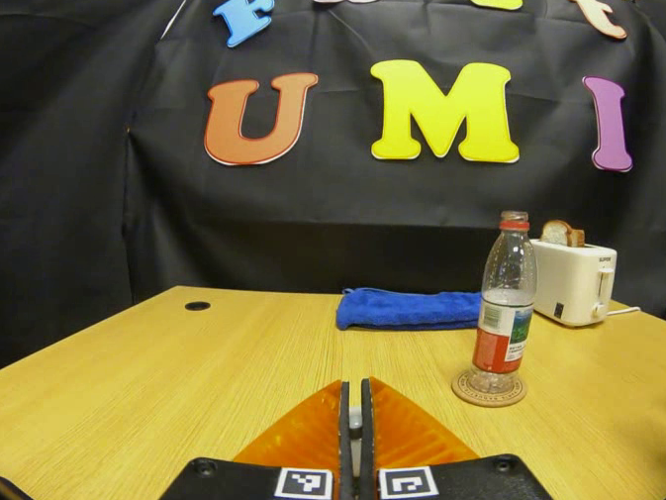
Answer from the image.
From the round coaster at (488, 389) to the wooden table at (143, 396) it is 37.9cm.
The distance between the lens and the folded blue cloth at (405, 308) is 53.6cm.
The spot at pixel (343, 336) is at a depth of 48.3cm.
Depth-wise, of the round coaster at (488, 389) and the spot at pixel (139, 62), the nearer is the round coaster at (488, 389).
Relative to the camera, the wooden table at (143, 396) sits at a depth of 26.6cm.
